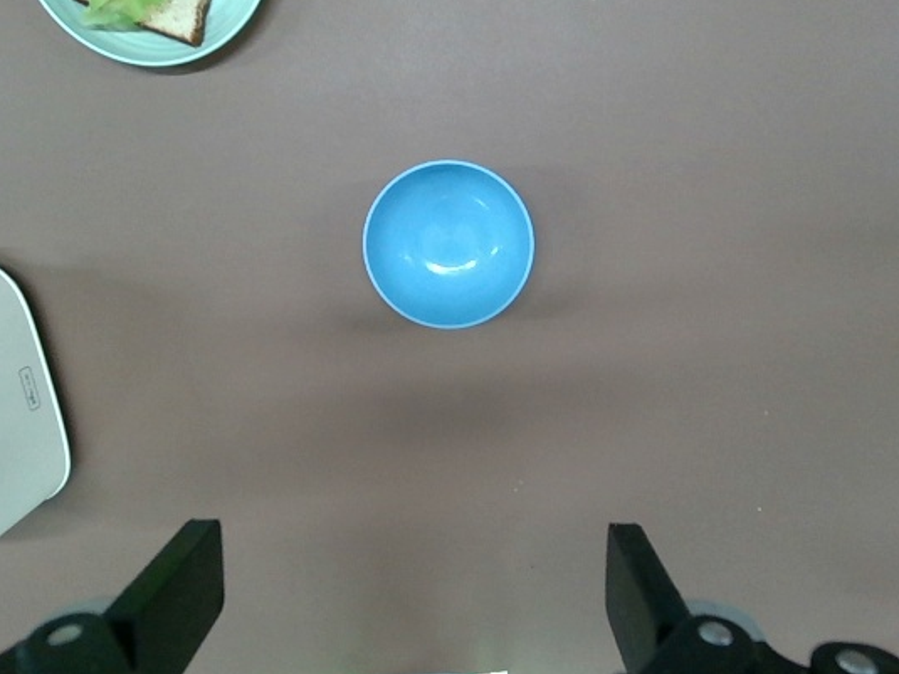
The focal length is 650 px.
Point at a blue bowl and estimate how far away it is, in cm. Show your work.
Location: (447, 229)
Opposite edges: (363, 244), (533, 244)
Span in the image = 533 − 363 = 170 px
Actual span ≈ 13.5 cm
Distance = focal length × actual span ÷ span in the image = 650 × 13.5 ÷ 170 = 51.6 cm
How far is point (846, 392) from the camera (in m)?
0.59
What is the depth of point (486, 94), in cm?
53.9
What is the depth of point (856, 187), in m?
0.55
